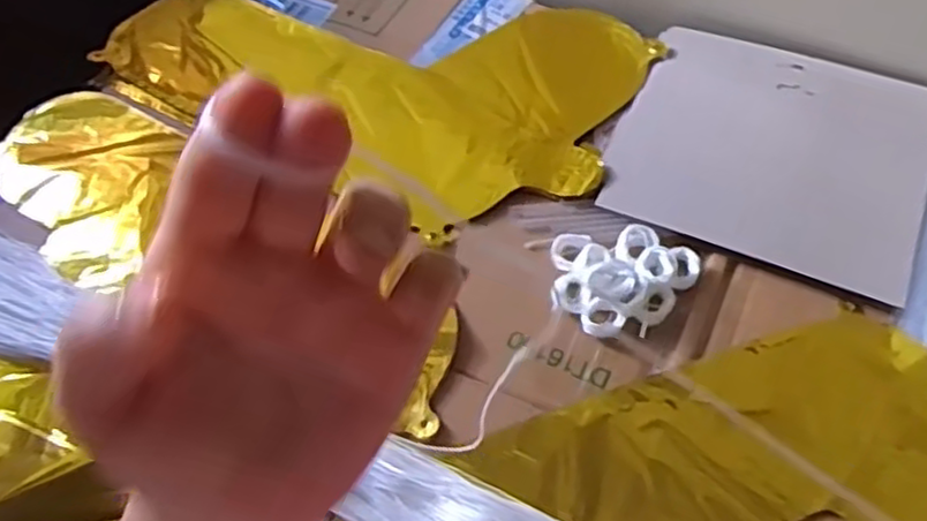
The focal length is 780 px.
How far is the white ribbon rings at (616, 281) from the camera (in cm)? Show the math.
Endpoints: (551, 260), (701, 260)
Physical size ≈ 9.2 cm
Apparent size = 701 − 551 = 150 px
Distance from the camera = focal length × physical size ÷ apparent size = 780 × 9.2 ÷ 150 = 47.8 cm
